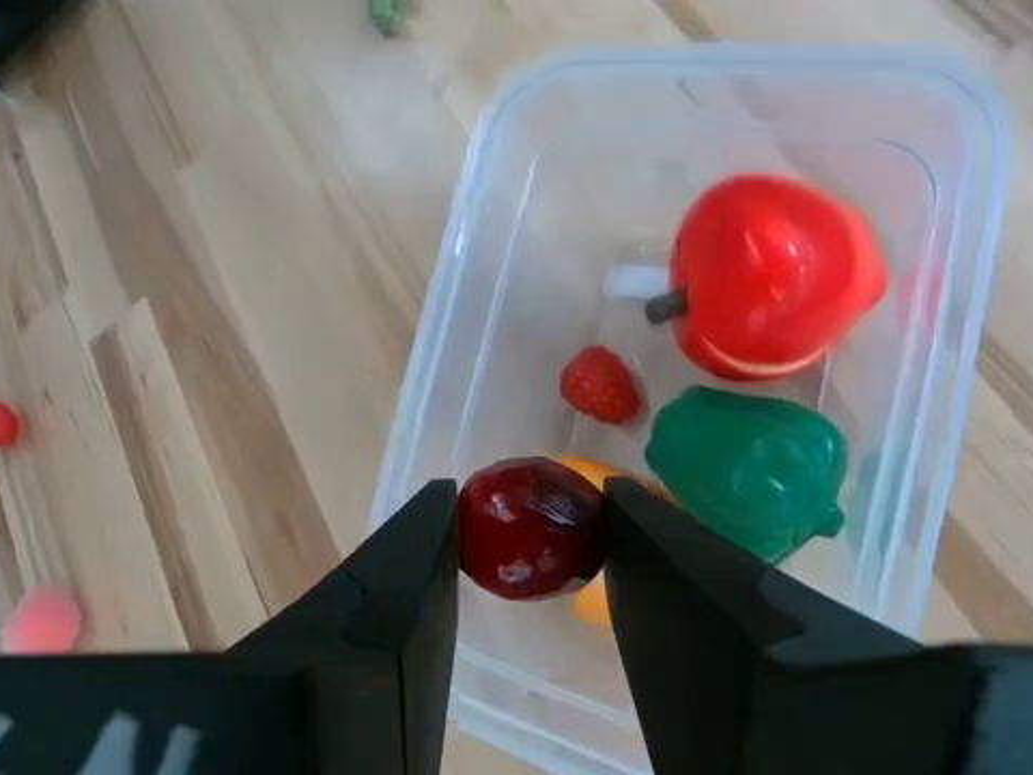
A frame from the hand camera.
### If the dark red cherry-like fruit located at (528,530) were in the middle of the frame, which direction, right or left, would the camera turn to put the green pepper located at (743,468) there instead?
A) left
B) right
B)

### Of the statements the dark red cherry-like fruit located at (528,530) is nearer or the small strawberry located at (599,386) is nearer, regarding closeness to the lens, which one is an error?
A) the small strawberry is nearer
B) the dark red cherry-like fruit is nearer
A)

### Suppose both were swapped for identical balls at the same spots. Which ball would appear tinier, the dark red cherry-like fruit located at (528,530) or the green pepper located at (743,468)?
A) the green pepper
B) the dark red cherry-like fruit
A)

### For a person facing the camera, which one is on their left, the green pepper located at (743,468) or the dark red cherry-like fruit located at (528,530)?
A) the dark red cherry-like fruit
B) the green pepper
B)

